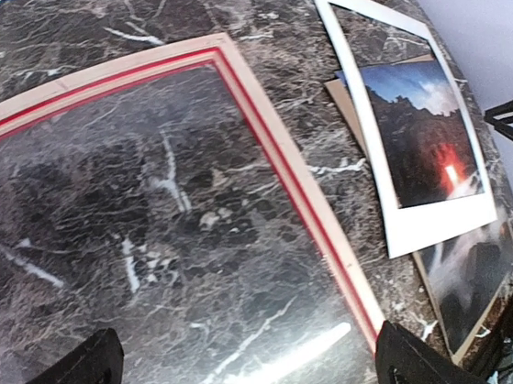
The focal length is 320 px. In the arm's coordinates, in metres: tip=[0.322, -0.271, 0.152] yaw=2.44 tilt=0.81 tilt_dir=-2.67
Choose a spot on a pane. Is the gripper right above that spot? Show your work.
Pane: at (135, 214)
Spot straight below the gripper: (178, 310)
Error right in the image ≈ -0.035 m
Error up in the image ≈ 0.070 m
Image right, in the arm's axes = (cos(yaw), sin(yaw)) = (cos(2.44), sin(2.44)) = (-0.764, 0.645)
Image up, in the arm's axes = (-sin(yaw), cos(yaw)) = (-0.645, -0.764)
Move = error right · image right + error up · image up = -0.035 · (-0.764, 0.645) + 0.070 · (-0.645, -0.764) = (-0.018, -0.076) m
Goal = tip + move = (0.322, -0.271) + (-0.018, -0.076) = (0.304, -0.347) m
Length of the move = √((-0.018)² + (-0.076)²) = 0.078 m
Lined up (within 0.02 m)? 0.078 ≥ 0.02, so no
